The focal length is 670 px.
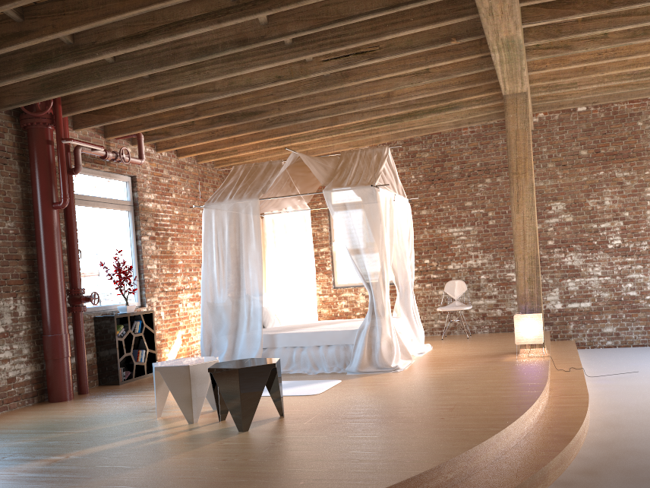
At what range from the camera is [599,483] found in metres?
4.12

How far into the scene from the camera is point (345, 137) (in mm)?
10779

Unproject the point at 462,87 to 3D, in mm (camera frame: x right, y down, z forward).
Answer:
(1718, -1947, 8470)

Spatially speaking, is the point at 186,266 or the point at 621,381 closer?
the point at 621,381

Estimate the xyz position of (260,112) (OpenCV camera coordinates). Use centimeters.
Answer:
(-83, -167, 870)

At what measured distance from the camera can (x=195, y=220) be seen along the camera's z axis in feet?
35.3

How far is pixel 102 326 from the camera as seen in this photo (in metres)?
8.14

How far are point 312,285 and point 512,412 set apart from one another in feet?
16.9

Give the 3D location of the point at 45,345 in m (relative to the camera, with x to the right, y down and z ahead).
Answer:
(-2.97, 1.08, 7.17)

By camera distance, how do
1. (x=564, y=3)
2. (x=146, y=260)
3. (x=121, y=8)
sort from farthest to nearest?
(x=146, y=260) → (x=564, y=3) → (x=121, y=8)

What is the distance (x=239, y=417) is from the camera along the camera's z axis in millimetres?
5048

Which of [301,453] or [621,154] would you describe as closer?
[301,453]

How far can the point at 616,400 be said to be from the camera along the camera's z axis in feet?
21.2

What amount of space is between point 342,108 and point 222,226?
2289 mm

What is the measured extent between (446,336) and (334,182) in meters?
3.89

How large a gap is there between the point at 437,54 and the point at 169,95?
3.03 m

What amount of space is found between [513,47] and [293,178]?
376 cm

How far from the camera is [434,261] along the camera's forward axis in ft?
35.8

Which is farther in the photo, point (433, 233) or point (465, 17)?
point (433, 233)

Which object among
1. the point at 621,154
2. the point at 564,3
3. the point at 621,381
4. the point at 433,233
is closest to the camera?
the point at 564,3

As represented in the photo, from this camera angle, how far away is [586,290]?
33.3ft

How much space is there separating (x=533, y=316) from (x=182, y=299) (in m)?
5.23

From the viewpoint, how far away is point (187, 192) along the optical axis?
10.6m
